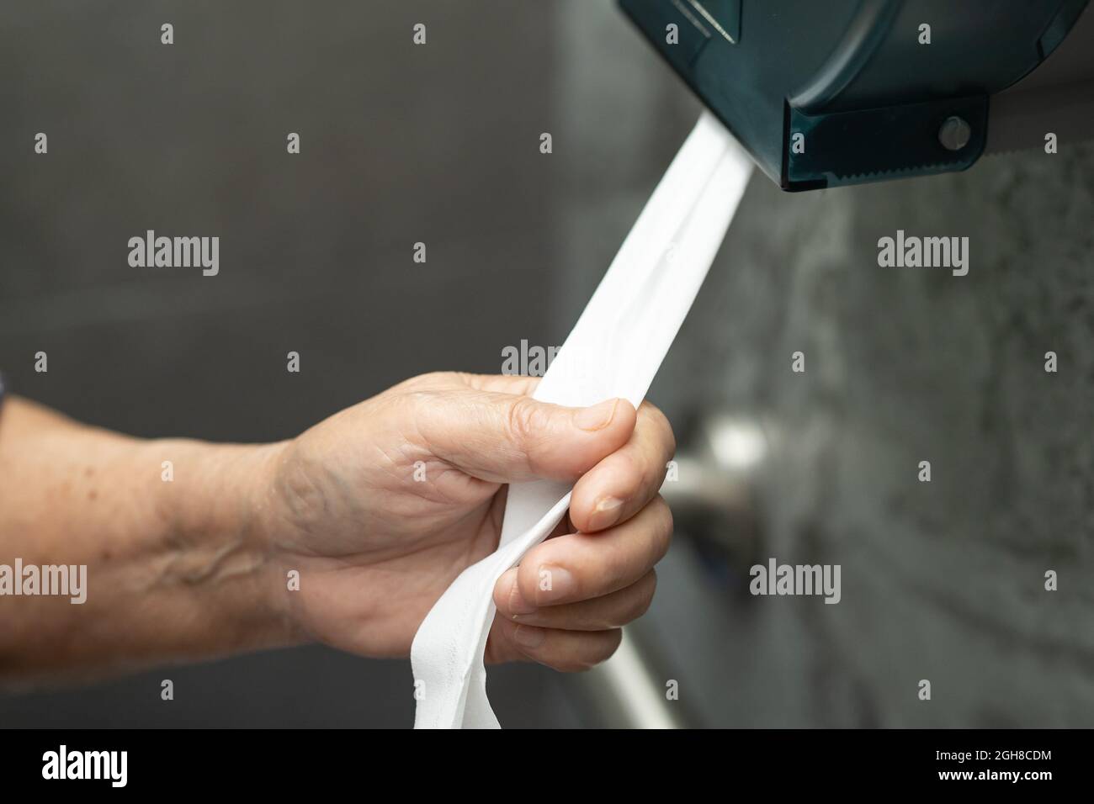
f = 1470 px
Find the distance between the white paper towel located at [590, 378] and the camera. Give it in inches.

Roughly 21.8 inches.

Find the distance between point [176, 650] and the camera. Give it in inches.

Roughly 28.7 inches.

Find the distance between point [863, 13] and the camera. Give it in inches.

Roughly 18.5 inches.

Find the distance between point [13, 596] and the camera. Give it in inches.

Roughly 28.8 inches.

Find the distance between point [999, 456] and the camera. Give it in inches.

Roughly 23.0 inches.

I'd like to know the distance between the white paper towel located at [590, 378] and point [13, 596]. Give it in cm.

Estimated: 35.0 centimetres.

